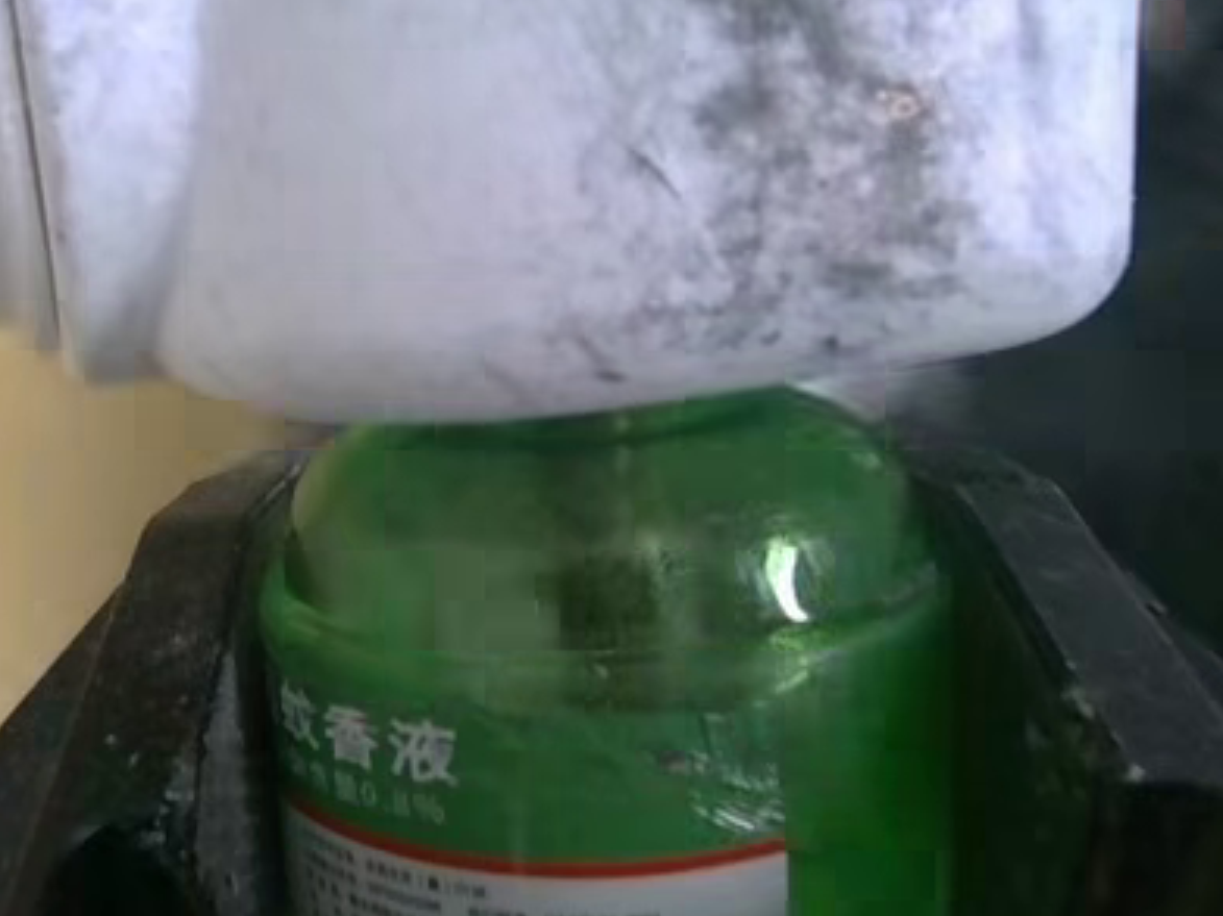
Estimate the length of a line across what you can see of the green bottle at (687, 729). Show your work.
Actual size ≈ 3.8 cm
Endpoints: (281, 754), (949, 714)
Size in the image = √((949 − 281)² + (754 − 714)²) = 669 px
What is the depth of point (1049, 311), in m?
0.06
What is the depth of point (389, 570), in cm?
6.7
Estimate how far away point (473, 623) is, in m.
0.06
